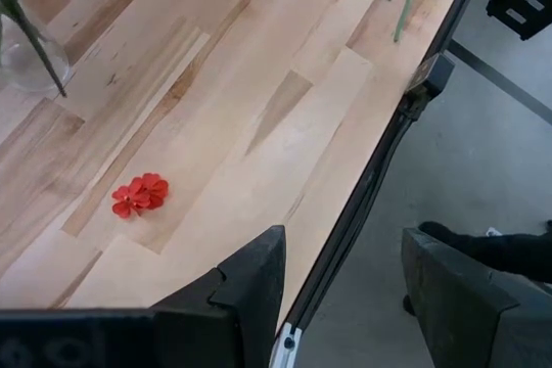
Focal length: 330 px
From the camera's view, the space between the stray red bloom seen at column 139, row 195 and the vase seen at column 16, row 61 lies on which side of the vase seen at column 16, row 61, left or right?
Right.
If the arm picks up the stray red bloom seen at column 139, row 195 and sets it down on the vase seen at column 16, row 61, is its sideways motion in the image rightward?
No.
